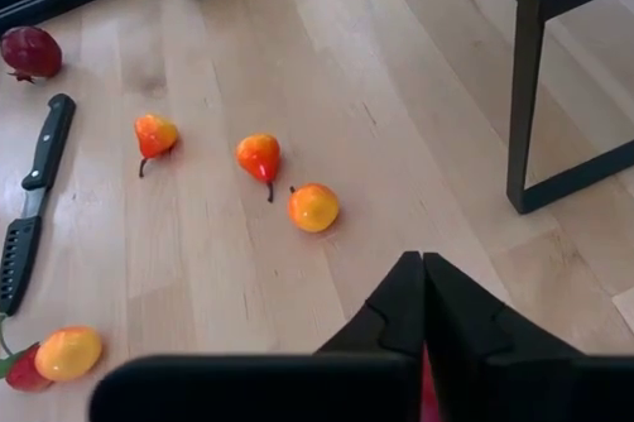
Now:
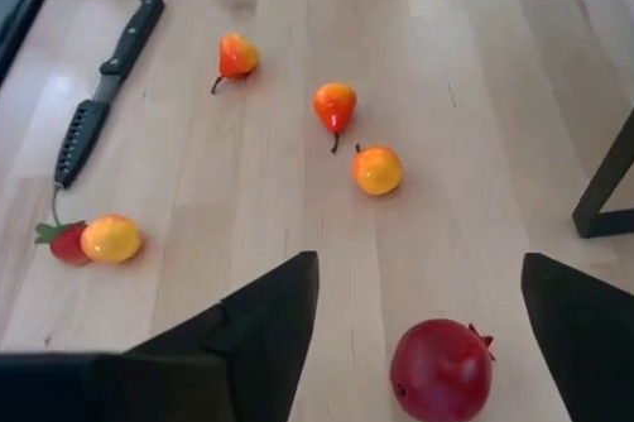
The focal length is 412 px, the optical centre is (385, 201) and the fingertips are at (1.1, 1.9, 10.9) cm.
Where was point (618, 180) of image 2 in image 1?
[526, 156]
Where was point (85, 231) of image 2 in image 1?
[38, 354]
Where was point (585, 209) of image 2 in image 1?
[512, 187]
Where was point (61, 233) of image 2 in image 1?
[14, 362]
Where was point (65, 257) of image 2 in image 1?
[24, 386]
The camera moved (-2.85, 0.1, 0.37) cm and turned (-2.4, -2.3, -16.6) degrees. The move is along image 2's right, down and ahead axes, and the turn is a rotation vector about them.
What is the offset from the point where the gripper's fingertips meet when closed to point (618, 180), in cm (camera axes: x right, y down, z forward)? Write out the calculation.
In image 1: (526, 156)
Lens distortion: small
Corrected for the turn = (526, 156) rotated by (2.4, 2.3, 16.6) degrees = (555, 183)
Disparity in x = 555 - 618 = -63 px
Pixels from centre = 555 - 385 = 170 px
Depth = (focal length × move right - pixels from centre × move ahead) / disparity = (412 × (-2.85) - 170 × 0.37) / (-63) = (-1174.2 - 62.9) / (-63) = -1237.1 / (-63) = 19.6 cm
Right of the camera = (x - centre x) × depth / focal length = (618 - 385) × 19.6 / 412 = 11.1 cm
Down from the camera = (y - centre y) × depth / focal length = (180 - 201) × 19.6 / 412 = -1.0 cm
From the fingertips = (right, down, depth) - fingertips = (11.1, -1.0, 19.6) - (1.1, 1.9, 10.9) = (10.0, -2.9, 8.7) cm
Between the fingers? no
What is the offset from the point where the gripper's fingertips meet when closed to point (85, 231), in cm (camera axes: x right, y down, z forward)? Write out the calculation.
In image 1: (38, 354)
Lens distortion: small
Corrected for the turn = (38, 354) rotated by (2.4, 2.3, 16.6) degrees = (43, 232)
Disparity in x = 43 - 85 = -42 px
Pixels from centre = 43 - 385 = -342 px
Depth = (focal length × move right - pixels from centre × move ahead) / disparity = (412 × (-2.85) - (-342) × 0.37) / (-42) = (-1174.2 - (-126.54)) / (-42) = -1047.66 / (-42) = 24.9 cm
Right of the camera ≈ -18.4 cm
Down from the camera ≈ 1.8 cm
From the fingertips = (right, down, depth) - fingertips = (-18.4, 1.8, 24.9) - (1.1, 1.9, 10.9) = (-19.5, -0.1, 14.0) cm
Between the fingers? no
